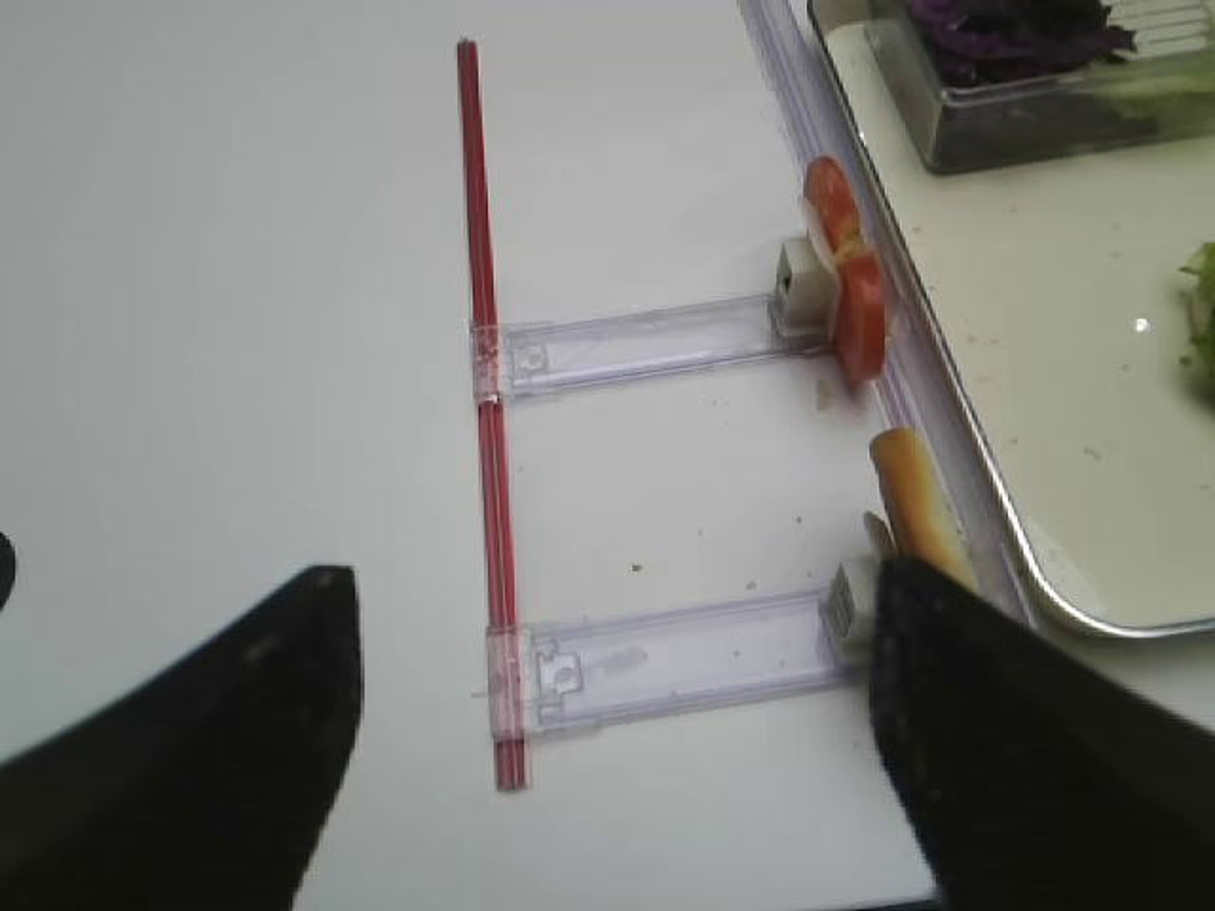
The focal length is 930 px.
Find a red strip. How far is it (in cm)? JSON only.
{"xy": [490, 422], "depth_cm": 39.1}
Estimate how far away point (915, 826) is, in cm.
10.7
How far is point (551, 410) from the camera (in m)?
0.392
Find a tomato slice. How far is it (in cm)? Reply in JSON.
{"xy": [859, 340], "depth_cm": 34.5}
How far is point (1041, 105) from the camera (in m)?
0.419
